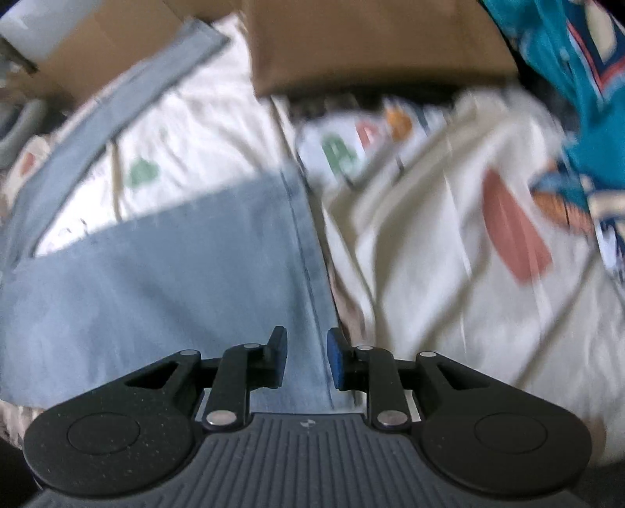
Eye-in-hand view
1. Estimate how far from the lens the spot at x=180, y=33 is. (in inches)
The spot at x=180, y=33 sits about 16 in away.
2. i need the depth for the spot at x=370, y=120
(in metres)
About 0.24 m.
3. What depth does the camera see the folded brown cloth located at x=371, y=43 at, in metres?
Around 0.21 m.
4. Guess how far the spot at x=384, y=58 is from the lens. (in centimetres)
I'd say 21 cm.
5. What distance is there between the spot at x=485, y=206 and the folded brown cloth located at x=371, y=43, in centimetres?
They're about 18 cm apart.
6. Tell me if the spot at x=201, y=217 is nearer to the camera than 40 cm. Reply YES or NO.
YES
